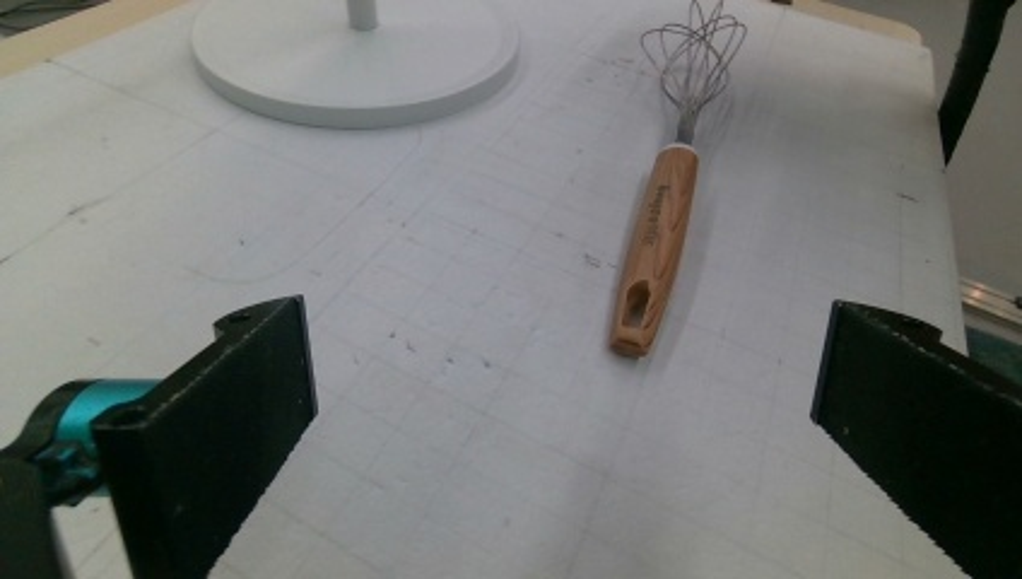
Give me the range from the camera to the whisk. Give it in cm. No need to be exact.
It's roughly 40 cm from the lens.
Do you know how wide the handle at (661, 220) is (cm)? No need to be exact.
About 2 cm across.
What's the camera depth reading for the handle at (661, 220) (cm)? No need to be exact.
Roughly 23 cm.
